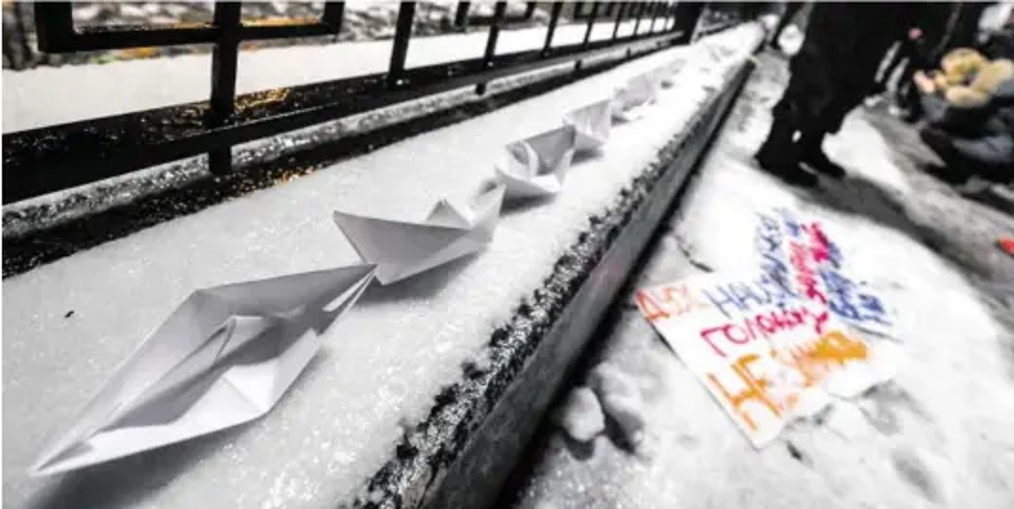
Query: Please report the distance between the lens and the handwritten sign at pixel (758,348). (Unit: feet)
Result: 4.2
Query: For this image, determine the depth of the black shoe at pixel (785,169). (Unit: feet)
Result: 7.5
